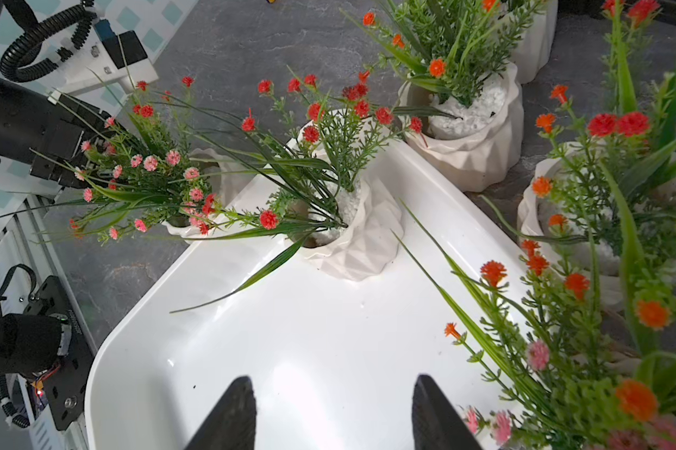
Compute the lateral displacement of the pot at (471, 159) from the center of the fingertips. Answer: 9.6 centimeters right
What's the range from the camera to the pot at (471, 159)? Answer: 26.4 centimeters
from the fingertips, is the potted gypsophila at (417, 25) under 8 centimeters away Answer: no
